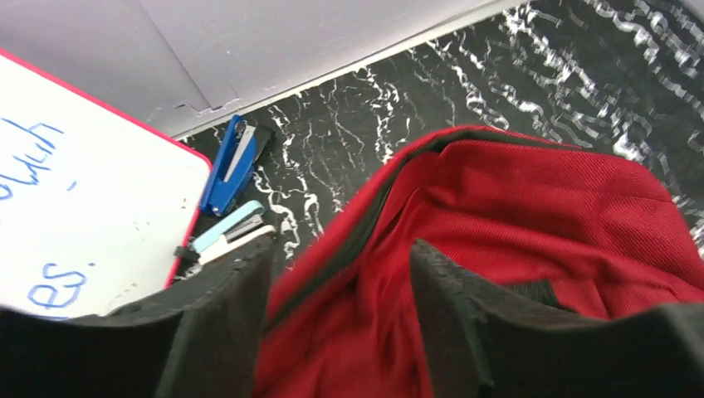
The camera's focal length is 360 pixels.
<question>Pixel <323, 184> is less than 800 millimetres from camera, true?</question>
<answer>yes</answer>
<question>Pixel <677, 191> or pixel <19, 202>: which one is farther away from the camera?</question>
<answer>pixel <677, 191></answer>
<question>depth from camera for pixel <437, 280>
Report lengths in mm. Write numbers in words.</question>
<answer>one hundred eight millimetres</answer>
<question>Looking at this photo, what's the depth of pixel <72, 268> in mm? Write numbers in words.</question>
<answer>three hundred eighty-four millimetres</answer>
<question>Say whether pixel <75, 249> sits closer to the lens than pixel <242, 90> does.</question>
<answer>yes</answer>
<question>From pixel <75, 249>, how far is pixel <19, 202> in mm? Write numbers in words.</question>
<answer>sixty-eight millimetres</answer>
